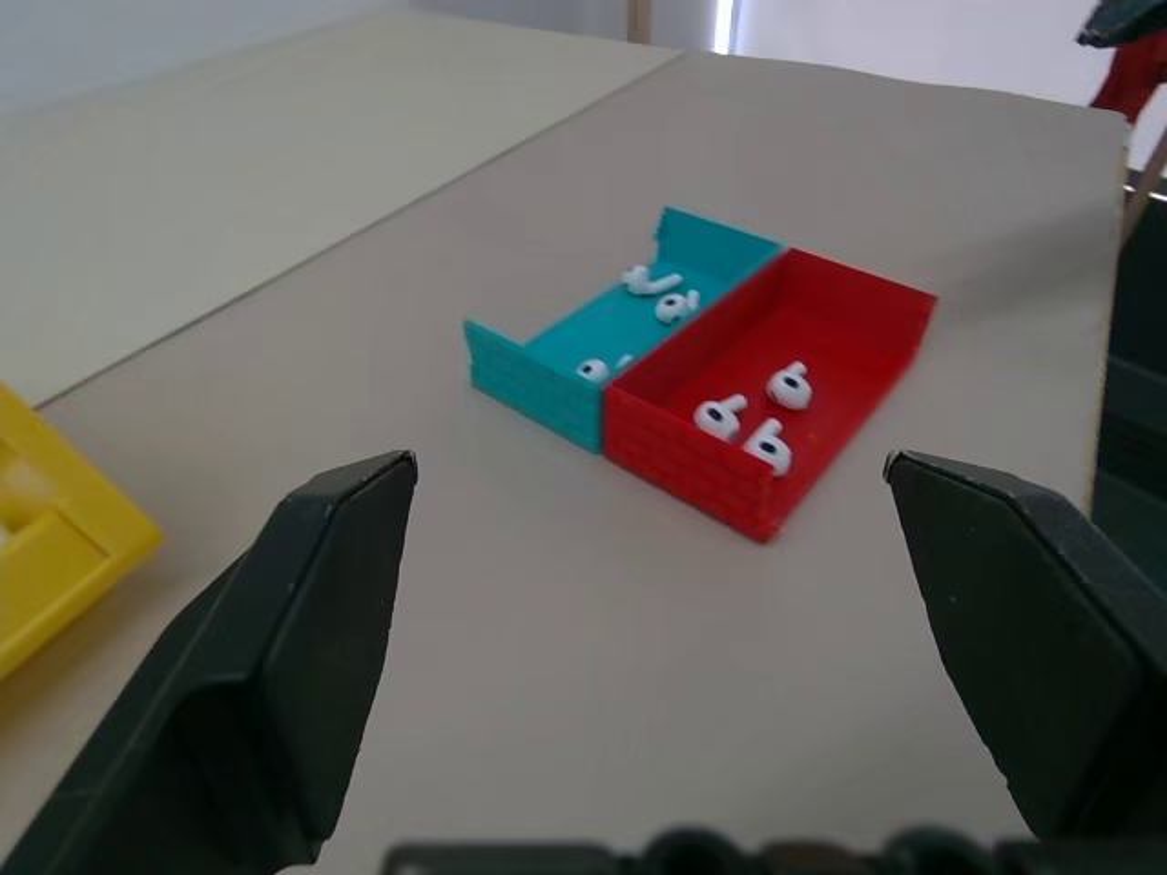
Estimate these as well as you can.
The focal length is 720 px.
If the hand sits mid-frame, which side of it, left or right, has less room to spare because of the earbud at (768, 442)? Answer: Right
Rotating the image by a full turn, which half holds the earbud at (768, 442), left or right? Answer: Right
